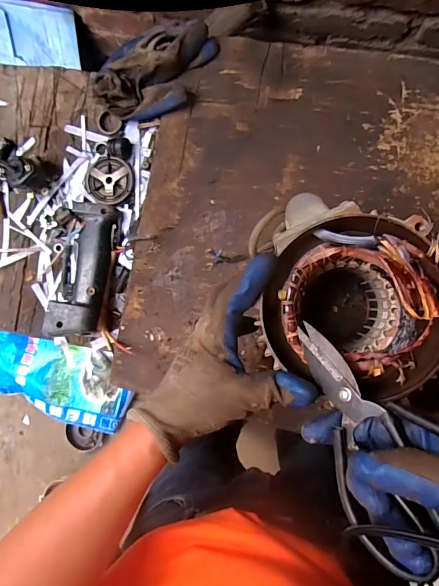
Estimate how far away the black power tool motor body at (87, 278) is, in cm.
50.4
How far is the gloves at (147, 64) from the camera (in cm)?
49.7
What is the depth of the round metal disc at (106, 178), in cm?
52.0
